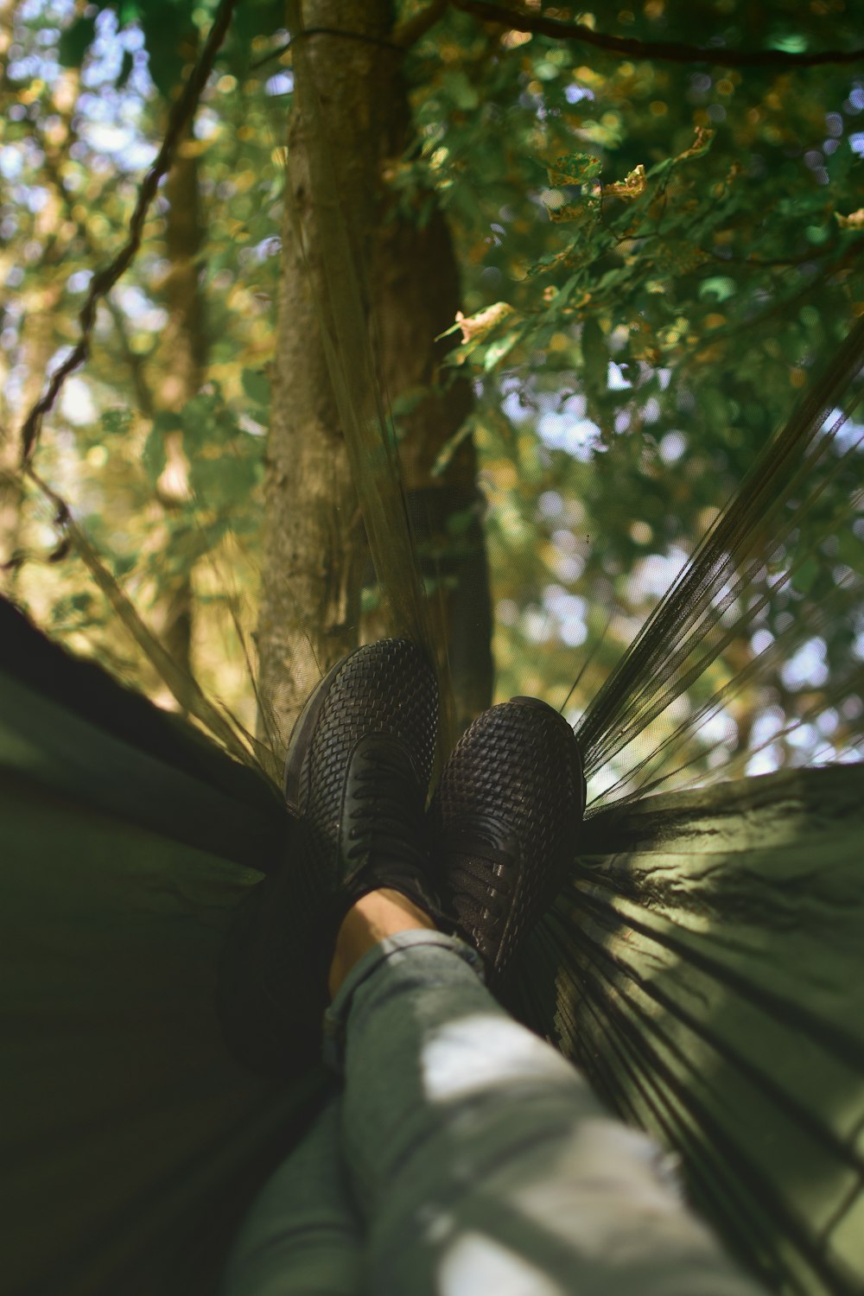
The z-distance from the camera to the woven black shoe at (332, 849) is 78 centimeters.
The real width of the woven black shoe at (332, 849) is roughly 9 centimeters.
